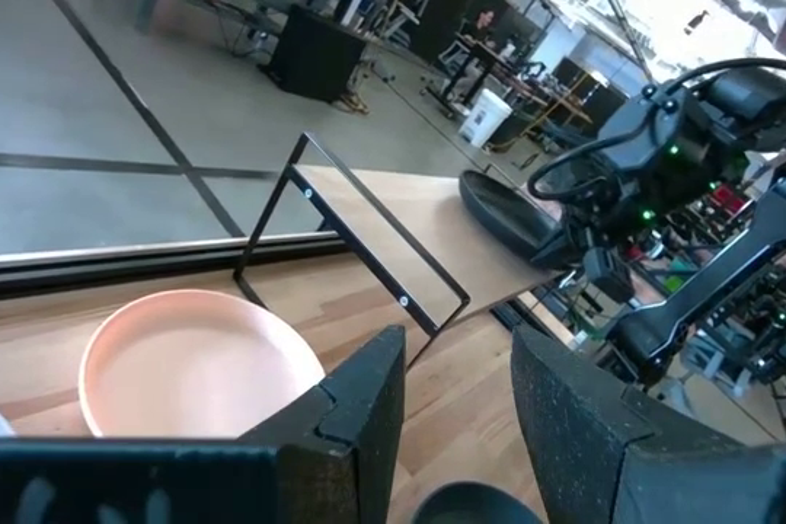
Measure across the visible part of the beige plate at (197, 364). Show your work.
True span ≈ 18.0 cm
Edge pixels: (82, 363), (319, 363)
Apparent span = 319 − 82 = 237 px
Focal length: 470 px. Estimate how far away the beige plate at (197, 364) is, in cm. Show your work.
Distance = focal length × true span / apparent span = 470 × 18.0 / 237 = 35.7 cm
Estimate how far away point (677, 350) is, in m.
0.64
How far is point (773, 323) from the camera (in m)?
1.67
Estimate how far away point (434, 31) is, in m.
4.58
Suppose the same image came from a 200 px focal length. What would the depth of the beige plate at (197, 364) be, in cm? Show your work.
Distance = focal length × true span / apparent span = 200 × 18.0 / 237 = 15.2 cm
